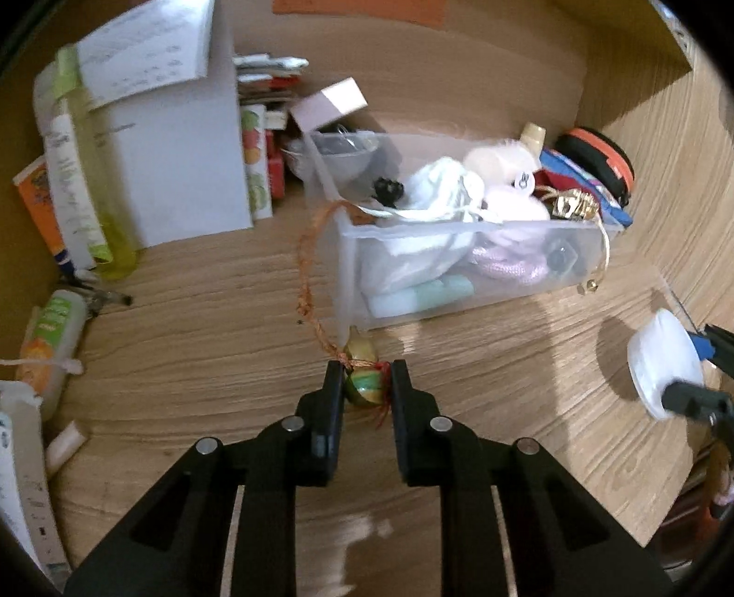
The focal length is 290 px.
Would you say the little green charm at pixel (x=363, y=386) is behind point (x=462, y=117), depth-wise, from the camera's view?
no

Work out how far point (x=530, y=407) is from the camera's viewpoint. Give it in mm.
142 mm

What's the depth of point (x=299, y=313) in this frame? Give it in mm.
179 mm

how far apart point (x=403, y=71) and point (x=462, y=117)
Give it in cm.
12 cm

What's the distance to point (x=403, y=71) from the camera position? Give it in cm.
27 cm

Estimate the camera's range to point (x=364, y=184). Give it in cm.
27 cm

